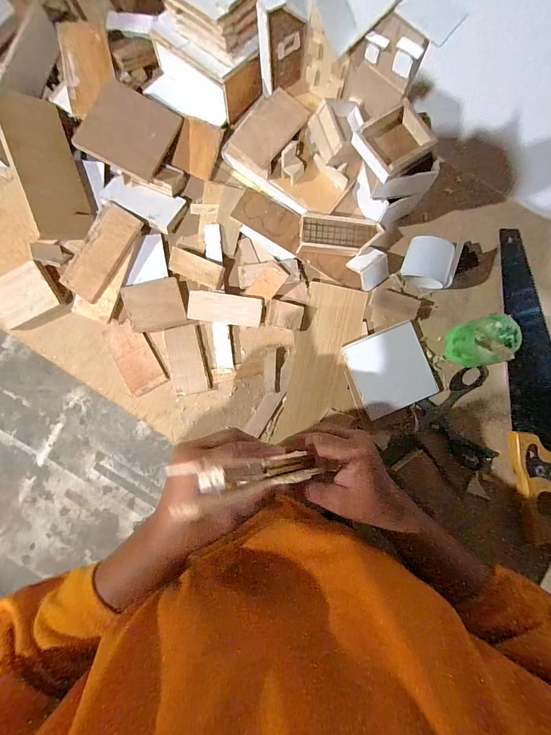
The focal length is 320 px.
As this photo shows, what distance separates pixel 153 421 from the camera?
43.9 centimetres

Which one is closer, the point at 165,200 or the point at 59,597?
the point at 59,597

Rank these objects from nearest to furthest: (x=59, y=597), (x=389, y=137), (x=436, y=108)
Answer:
(x=59, y=597) → (x=389, y=137) → (x=436, y=108)

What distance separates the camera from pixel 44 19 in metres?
0.423

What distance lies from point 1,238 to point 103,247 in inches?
5.53

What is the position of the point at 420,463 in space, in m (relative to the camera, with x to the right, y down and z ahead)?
(0.185, 0.122, 0.412)

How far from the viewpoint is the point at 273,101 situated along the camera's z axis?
0.408 meters

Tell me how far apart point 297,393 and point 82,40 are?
1.763 ft

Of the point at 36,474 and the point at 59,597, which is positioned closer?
the point at 59,597

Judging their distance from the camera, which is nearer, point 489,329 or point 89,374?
point 489,329

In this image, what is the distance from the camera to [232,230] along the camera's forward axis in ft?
1.442

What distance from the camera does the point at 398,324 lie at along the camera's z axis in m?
0.431

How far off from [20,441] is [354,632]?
4.904 feet

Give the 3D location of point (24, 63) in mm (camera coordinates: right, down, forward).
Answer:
(-315, -381, 406)

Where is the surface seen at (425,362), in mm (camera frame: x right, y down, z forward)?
(199, -7, 429)

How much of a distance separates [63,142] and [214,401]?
15.23 inches

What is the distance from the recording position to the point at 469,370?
430 millimetres

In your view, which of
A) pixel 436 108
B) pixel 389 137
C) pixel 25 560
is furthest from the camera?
pixel 25 560

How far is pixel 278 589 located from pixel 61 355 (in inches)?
15.77

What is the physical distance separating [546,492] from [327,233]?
1.399 ft

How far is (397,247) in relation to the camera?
1.466ft

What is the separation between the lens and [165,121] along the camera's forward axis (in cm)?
42.9

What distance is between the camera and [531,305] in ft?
1.425
